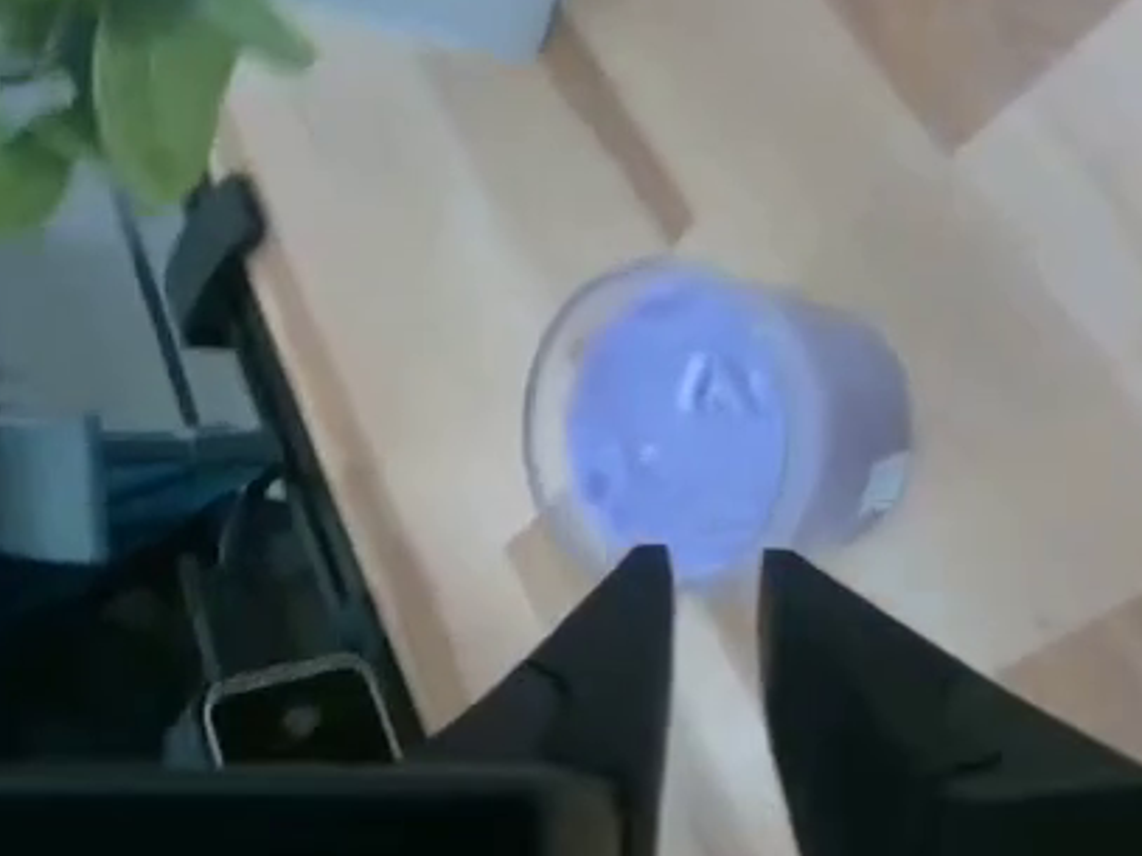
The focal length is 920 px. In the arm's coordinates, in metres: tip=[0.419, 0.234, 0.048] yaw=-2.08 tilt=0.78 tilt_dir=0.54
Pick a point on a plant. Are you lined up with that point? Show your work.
Plant: at (102, 15)
Spot straight below the gripper: (923, 539)
Error right in the image: about -0.058 m
Error up in the image: about 0.069 m
Image right, in the arm's axes = (cos(yaw), sin(yaw)) = (cos(-2.08), sin(-2.08)) = (-0.487, -0.873)
Image up, in the arm's axes = (-sin(yaw), cos(yaw)) = (0.873, -0.487)
Move = error right * image right + error up * image up = -0.058 * (-0.487, -0.873) + 0.069 * (0.873, -0.487) = (0.088, 0.017) m
Target = tip + move = (0.419, 0.234) + (0.088, 0.017) = (0.507, 0.251) m
Length of the move = sqrt(0.088^2 + 0.017^2) = 0.090 m
Lined up (within 0.02 m)? 0.090 >= 0.02, so no
